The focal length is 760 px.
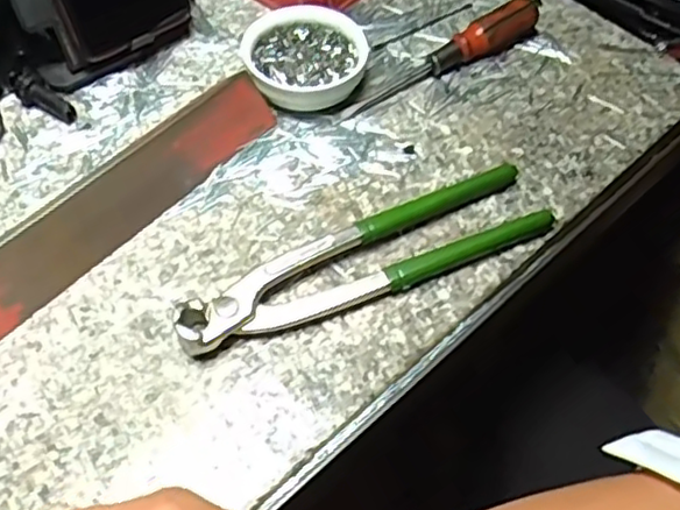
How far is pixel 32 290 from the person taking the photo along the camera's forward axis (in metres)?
0.370

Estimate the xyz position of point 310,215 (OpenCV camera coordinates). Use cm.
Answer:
(-1.6, -2.1, 40.9)

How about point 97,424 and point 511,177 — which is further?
point 511,177

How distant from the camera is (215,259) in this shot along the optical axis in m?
0.391

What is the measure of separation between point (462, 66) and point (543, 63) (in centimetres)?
5.3

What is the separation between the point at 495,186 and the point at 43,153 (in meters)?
0.255

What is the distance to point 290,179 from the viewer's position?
0.423 m

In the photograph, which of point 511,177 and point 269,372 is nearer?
point 269,372

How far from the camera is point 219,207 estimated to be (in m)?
0.411

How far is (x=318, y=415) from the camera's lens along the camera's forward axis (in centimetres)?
34.2

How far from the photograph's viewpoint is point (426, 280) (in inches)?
15.23

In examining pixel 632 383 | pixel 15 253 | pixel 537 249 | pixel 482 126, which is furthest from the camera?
pixel 632 383

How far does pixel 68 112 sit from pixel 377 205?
0.623 ft

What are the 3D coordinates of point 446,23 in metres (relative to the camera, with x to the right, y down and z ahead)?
(0.071, -0.154, 0.505)

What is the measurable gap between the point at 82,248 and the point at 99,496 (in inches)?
4.91

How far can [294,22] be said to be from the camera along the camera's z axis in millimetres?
468

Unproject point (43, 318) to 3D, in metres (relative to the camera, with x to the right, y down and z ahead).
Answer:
(-0.144, 0.031, 0.369)

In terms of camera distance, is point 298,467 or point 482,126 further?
point 482,126

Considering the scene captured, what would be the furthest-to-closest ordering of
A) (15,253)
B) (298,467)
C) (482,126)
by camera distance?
(482,126) → (15,253) → (298,467)

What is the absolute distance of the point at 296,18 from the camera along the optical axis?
46.7cm

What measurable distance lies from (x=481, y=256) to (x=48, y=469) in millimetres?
229

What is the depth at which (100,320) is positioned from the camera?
1.209ft
